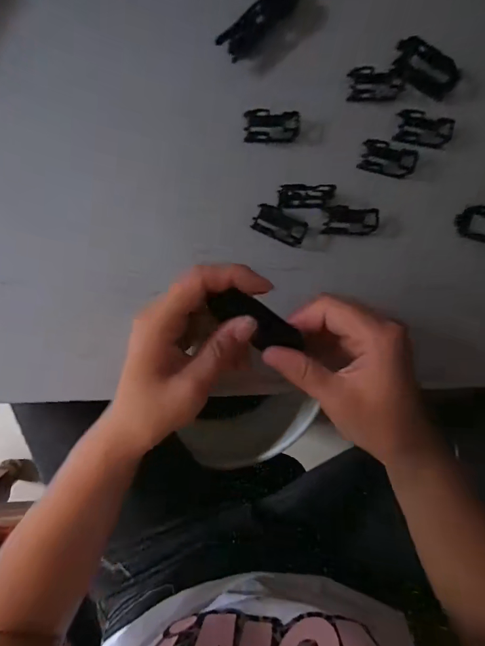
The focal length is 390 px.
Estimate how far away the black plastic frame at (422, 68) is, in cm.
28.0
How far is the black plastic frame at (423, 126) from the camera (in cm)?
28.5
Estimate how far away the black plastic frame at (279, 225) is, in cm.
29.0
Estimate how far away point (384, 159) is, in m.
0.280
